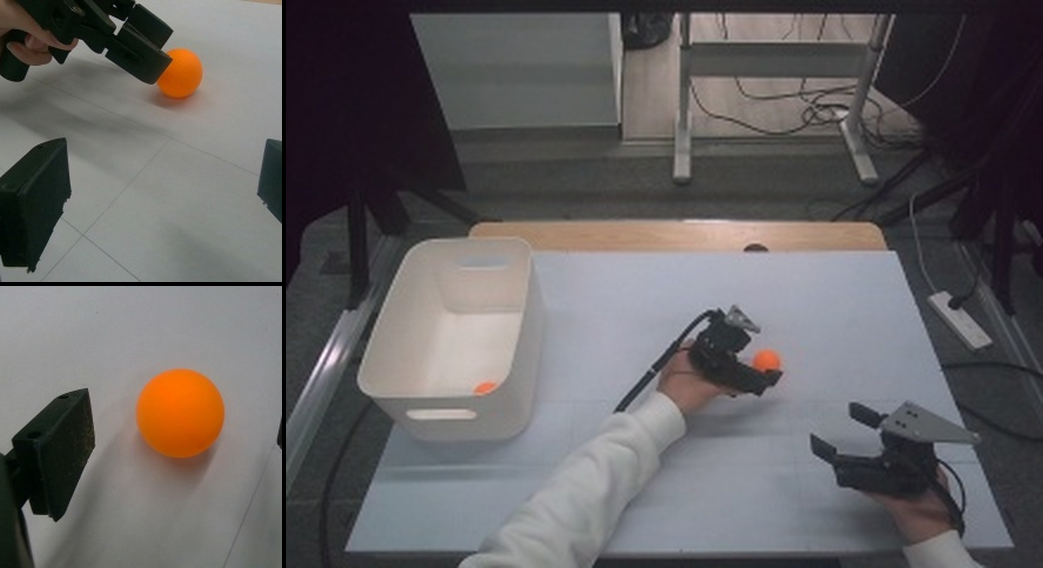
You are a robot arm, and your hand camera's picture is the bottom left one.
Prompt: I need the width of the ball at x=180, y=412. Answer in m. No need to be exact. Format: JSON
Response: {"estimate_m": 0.04}

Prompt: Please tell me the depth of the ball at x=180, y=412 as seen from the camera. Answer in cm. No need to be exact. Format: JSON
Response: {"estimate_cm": 10}

